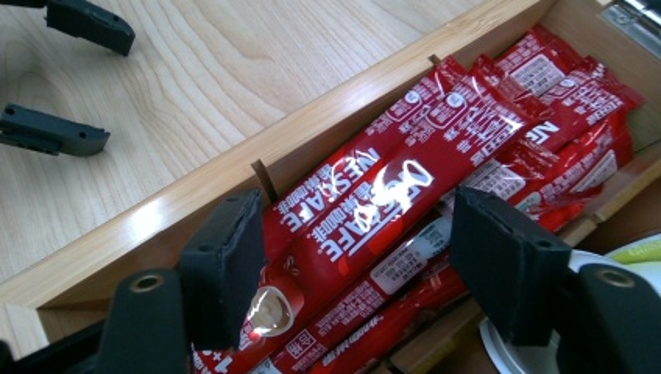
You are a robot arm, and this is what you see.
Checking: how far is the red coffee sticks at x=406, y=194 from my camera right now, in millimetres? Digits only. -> 101
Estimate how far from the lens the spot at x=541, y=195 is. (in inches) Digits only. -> 4.0
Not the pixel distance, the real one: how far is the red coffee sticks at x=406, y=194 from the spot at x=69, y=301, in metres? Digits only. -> 0.099
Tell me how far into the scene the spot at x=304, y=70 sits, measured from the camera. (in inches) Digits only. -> 8.1
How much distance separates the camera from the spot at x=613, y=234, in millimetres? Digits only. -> 125
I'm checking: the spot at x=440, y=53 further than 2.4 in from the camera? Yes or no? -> yes
